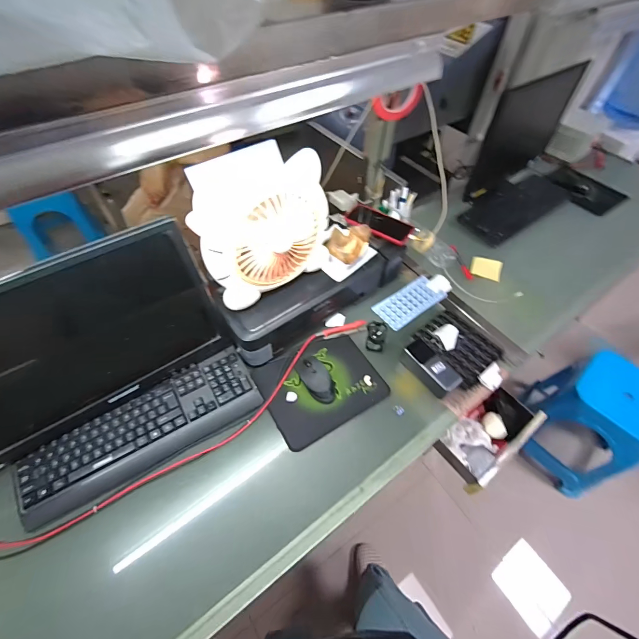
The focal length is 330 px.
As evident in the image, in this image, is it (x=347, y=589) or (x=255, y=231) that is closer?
(x=255, y=231)

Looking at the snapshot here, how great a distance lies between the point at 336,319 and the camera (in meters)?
0.81

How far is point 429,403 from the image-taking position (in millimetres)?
730

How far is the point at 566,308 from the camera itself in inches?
48.83

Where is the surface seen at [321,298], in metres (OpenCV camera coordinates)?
(0.004, -0.045, 0.723)

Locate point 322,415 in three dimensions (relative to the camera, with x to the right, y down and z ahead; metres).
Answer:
(0.005, 0.199, 0.678)

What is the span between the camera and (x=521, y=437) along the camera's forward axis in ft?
2.45

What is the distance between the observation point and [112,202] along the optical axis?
7.325ft

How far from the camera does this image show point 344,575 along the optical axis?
43.34 inches

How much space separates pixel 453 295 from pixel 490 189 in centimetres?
45.6

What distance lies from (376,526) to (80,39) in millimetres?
1348

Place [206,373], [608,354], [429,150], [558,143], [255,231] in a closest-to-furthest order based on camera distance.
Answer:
1. [255,231]
2. [206,373]
3. [608,354]
4. [558,143]
5. [429,150]

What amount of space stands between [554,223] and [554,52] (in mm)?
640

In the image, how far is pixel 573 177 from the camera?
130.2 centimetres

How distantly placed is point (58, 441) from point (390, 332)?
71.2 centimetres

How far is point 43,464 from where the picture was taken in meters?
0.58

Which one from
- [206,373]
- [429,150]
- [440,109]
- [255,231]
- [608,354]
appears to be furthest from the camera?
[429,150]

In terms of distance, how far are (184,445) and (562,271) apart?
1.36 metres

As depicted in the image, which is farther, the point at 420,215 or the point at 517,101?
the point at 420,215

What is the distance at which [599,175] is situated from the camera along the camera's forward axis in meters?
1.35

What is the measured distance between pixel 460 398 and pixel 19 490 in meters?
0.84

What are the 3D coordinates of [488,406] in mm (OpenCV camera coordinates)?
(417, 215, 809)

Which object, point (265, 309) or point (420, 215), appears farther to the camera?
point (420, 215)
